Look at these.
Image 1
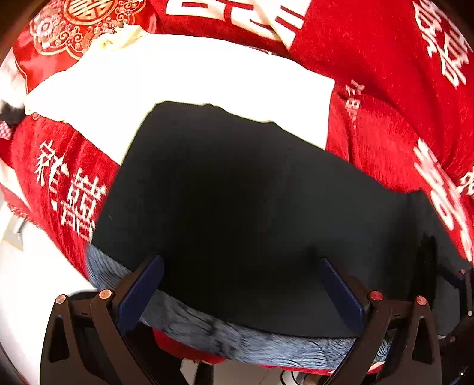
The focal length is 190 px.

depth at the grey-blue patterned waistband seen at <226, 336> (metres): 0.105
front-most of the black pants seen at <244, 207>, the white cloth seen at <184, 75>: black pants
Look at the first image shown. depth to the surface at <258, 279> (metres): 0.120
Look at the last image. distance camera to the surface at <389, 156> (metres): 0.246
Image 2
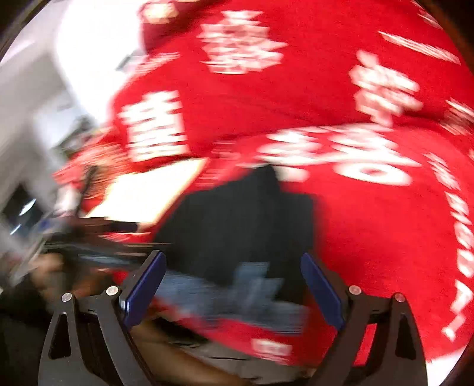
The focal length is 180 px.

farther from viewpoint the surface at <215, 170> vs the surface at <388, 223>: surface at <215, 170>
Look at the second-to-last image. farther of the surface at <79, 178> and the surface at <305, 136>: surface at <305, 136>
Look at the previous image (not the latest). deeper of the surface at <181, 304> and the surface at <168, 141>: surface at <168, 141>
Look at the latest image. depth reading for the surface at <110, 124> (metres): 0.852
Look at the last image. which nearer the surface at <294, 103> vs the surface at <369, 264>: surface at <369, 264>
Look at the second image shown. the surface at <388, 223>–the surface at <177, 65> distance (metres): 0.779
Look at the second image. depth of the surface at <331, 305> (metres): 0.067
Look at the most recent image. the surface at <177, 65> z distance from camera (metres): 0.534
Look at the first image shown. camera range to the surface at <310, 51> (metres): 0.287
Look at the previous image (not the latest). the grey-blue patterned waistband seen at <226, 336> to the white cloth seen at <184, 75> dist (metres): 0.300
